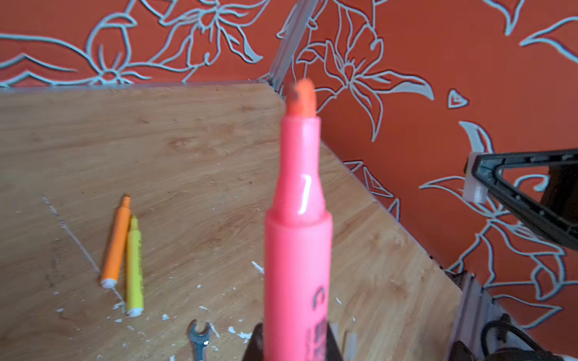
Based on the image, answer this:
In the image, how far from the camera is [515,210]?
0.643ft

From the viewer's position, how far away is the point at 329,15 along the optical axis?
27.41 inches

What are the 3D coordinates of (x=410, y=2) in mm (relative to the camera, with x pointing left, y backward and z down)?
(-262, -578, -358)

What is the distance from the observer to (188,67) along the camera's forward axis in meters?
0.617

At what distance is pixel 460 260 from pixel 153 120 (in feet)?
2.458

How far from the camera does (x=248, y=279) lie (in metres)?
0.376

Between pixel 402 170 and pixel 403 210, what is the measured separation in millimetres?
104

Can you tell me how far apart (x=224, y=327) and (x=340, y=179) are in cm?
41.8

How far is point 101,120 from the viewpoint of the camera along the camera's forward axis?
435mm

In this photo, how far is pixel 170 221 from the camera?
1.239 feet

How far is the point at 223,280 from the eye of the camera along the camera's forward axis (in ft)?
1.176

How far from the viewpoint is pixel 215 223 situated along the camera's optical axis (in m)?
0.410

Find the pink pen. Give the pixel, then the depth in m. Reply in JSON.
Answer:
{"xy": [297, 270], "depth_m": 0.055}

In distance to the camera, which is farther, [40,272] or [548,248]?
[548,248]

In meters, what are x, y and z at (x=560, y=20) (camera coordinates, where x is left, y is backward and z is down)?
(-0.455, -0.451, -0.249)

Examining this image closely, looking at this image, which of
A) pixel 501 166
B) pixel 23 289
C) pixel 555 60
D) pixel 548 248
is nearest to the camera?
pixel 501 166

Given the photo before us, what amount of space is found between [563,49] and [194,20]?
67.8 cm

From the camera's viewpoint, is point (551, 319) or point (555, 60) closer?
point (555, 60)
